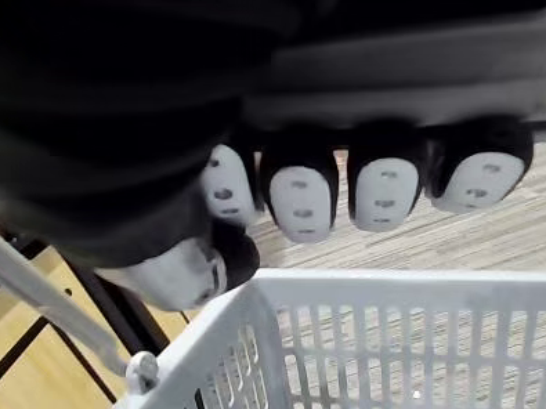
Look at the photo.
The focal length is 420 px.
* **dist the grey basket at [454, 306] to the spot at [221, 402]:** 0.16 meters
* **3D dist the spot at [176, 383] to the spot at [241, 189]:** 0.15 meters
* **lens-to-grey basket at [454, 306] distance:** 0.27 meters
* **farther object (the spot at [2, 249] | the spot at [241, 189]):** the spot at [2, 249]
* **which nearer the spot at [221, 402] or the spot at [176, 383]:** the spot at [176, 383]
